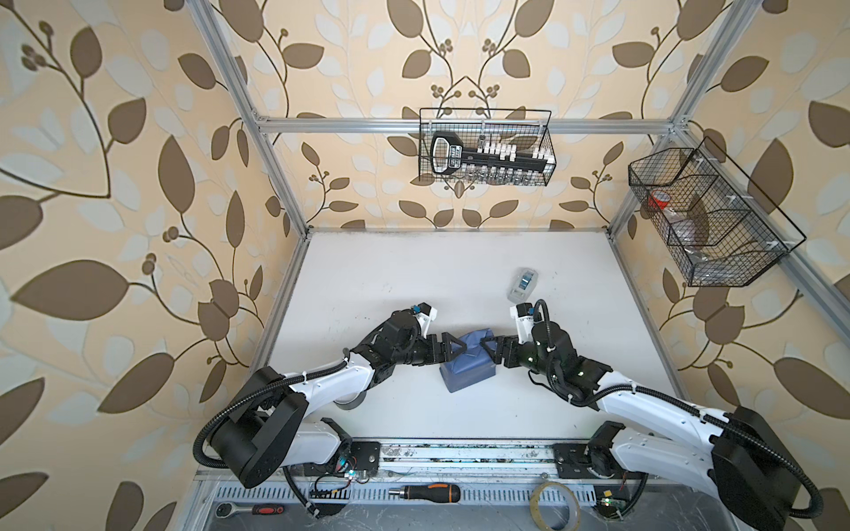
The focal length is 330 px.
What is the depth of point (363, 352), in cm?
64.6
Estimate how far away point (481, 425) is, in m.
0.80
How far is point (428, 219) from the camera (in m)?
1.24
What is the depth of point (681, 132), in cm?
88.9
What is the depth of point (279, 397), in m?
0.48
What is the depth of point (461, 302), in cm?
104.2
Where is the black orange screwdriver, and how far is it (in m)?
(450, 493), 0.689 m
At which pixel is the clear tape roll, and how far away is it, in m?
(535, 496), 0.717 m
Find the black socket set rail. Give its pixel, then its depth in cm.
(488, 160), 85.5 cm
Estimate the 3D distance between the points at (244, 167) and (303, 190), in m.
0.22
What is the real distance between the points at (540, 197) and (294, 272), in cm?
90.3
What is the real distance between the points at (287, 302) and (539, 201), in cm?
92.5
